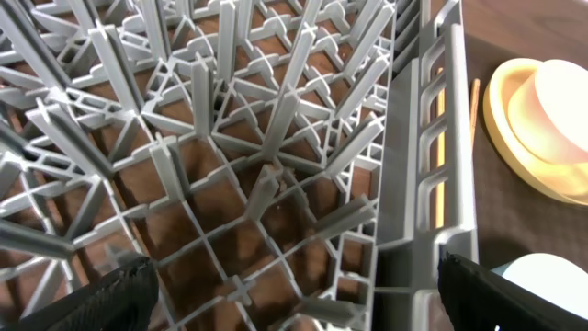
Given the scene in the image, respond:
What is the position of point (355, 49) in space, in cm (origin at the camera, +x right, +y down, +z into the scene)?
(5.1, -10.3, 26.1)

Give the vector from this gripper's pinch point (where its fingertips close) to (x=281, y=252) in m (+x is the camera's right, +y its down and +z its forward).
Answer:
(-0.010, 0.028, 0.122)

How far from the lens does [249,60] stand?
0.272 meters

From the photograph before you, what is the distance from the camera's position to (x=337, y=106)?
0.859 feet

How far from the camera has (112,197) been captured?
19.7cm

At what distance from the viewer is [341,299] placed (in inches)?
8.46

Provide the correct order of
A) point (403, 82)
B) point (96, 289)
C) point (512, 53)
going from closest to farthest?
point (96, 289)
point (403, 82)
point (512, 53)

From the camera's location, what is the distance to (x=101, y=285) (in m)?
0.073

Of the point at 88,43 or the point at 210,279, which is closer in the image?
the point at 210,279

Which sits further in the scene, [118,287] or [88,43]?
[88,43]

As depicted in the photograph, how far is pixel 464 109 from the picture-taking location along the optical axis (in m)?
0.187

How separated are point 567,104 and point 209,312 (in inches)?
15.56

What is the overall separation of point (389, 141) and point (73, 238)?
24.0cm

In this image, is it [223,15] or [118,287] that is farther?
[223,15]

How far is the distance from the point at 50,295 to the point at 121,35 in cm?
19.1

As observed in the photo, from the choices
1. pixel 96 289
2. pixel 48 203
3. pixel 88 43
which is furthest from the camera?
pixel 88 43

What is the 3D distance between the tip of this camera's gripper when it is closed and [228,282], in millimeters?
118

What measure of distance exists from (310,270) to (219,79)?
167 mm

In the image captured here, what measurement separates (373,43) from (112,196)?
229 mm

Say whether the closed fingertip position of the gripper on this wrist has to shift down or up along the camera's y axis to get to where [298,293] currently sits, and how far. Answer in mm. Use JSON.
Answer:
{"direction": "down", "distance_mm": 54}

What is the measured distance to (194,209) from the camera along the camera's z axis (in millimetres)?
214

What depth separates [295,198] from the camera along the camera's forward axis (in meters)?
0.232

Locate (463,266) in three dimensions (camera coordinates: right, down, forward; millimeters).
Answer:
(46, 27, 82)

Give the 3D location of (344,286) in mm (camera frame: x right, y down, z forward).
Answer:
(34, 87, 218)

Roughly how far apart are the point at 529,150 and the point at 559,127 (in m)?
0.033

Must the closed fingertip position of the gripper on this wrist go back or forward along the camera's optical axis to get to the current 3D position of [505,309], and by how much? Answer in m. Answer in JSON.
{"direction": "back", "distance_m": 0.030}

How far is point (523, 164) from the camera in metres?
0.299
